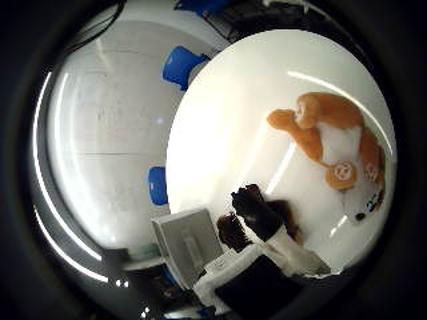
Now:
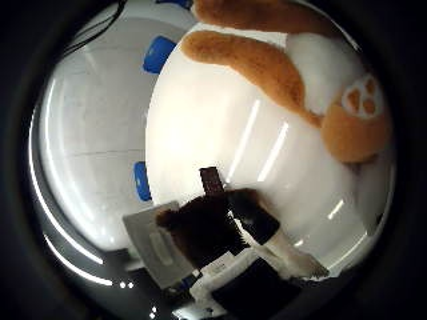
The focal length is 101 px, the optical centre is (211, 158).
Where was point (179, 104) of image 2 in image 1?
[218, 128]
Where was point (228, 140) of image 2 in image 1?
[267, 167]
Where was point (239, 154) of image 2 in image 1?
[275, 177]
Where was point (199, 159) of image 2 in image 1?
[239, 177]
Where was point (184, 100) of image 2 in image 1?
[225, 126]
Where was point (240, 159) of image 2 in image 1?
[275, 181]
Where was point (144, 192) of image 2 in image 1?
[160, 197]
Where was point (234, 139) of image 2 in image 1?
[272, 167]
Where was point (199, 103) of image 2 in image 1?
[242, 133]
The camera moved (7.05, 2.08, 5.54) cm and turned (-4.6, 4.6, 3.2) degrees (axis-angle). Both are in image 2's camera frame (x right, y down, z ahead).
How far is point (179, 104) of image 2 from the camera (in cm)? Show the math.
In image 1: (218, 128)
Lens distortion: too large to triangulate
Depth by eye ~ 22.1 cm
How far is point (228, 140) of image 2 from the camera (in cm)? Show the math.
In image 1: (267, 167)
Lens distortion: too large to triangulate
Depth by eye ~ 12.9 cm
